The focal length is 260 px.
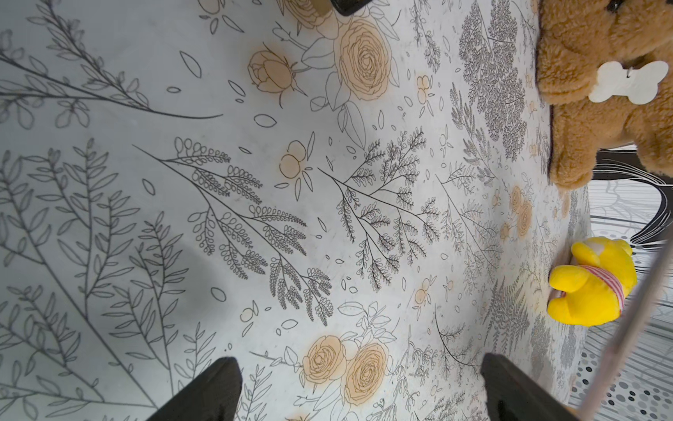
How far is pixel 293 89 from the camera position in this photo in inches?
4.92

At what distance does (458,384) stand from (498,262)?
12.5 centimetres

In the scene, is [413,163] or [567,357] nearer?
[413,163]

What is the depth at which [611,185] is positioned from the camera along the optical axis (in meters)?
0.459

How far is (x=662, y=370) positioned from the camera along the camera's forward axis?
570mm

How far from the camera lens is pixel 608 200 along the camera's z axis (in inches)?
18.93

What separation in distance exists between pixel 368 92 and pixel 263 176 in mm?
76

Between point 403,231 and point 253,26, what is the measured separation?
0.441 feet

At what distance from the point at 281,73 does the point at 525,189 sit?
30.4 centimetres

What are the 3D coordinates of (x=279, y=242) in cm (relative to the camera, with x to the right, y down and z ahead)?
(-2.7, 1.5, 12.9)

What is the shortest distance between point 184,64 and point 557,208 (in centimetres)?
48.0

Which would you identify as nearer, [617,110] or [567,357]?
[617,110]

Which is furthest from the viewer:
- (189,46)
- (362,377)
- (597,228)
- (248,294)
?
(597,228)

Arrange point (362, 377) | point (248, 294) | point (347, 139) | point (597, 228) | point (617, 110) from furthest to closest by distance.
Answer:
point (597, 228) > point (617, 110) > point (362, 377) > point (347, 139) > point (248, 294)

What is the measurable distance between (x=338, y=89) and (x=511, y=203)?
0.800 ft

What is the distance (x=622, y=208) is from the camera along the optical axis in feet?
1.565

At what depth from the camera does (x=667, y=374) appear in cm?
56.3

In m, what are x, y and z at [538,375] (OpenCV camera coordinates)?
(0.343, 0.261, 0.415)

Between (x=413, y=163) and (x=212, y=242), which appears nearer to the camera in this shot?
(x=212, y=242)

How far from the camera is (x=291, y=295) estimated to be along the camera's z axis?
0.444ft

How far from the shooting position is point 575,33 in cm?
24.1

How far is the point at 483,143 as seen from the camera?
22.8 cm

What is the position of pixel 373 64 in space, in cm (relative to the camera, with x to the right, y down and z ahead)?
(2.1, -7.7, 15.0)
